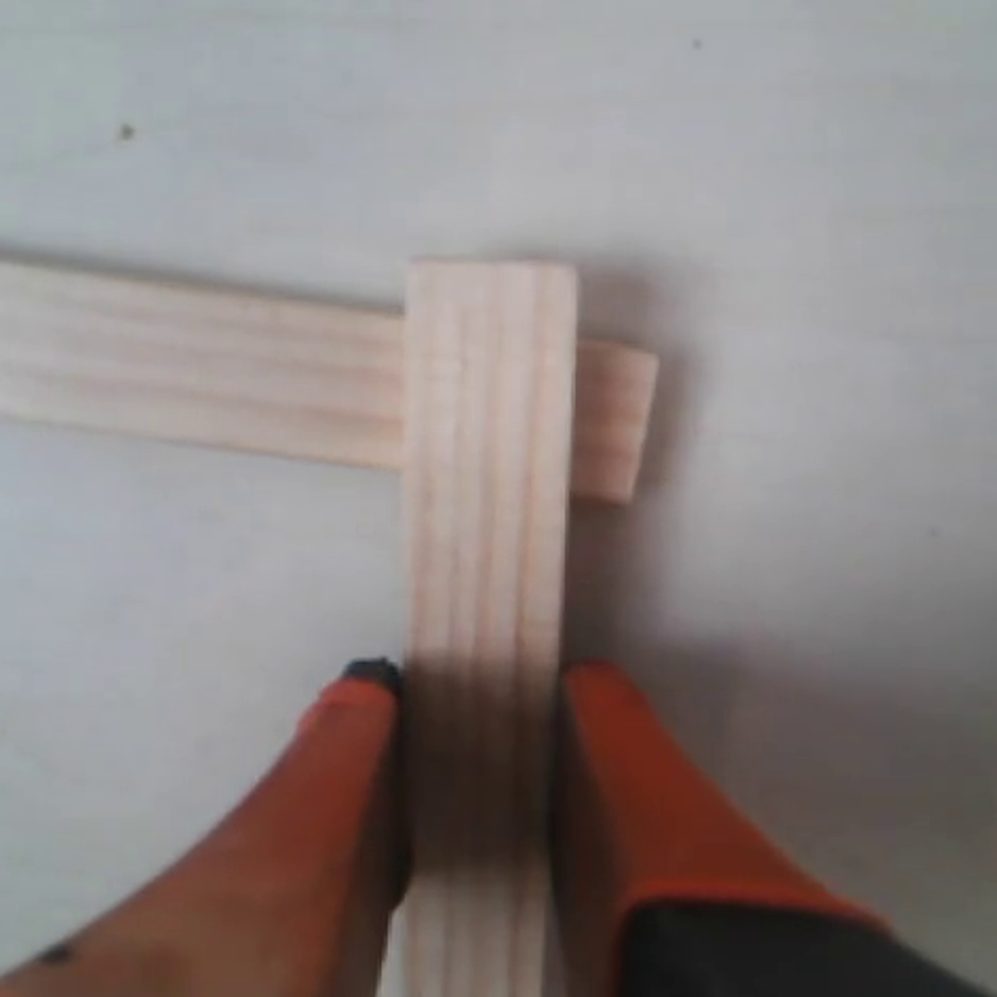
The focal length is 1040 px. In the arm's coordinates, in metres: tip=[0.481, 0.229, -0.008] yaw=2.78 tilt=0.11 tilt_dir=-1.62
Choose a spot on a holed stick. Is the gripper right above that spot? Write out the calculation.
Holed stick: pixel (110, 346)
Where the gripper would land: (484, 736)
Gap right in the image: about -0.041 m
Gap up in the image: about 0.044 m
Image right, in the arm's axes = (cos(yaw), sin(yaw)) = (cos(2.78), sin(2.78)) = (-0.935, 0.354)
Image up, in the arm's axes = (-sin(yaw), cos(yaw)) = (-0.354, -0.935)
Move = gap right * image right + gap up * image up = -0.041 * (-0.935, 0.354) + 0.044 * (-0.354, -0.935) = (0.023, -0.056) m
Goal = tip + move = (0.481, 0.229) + (0.023, -0.056) = (0.504, 0.173) m
Length of the move = sqrt(0.023^2 + (-0.056)^2) = 0.061 m
Lined up (within 0.02 m)? 0.061 >= 0.02, so no
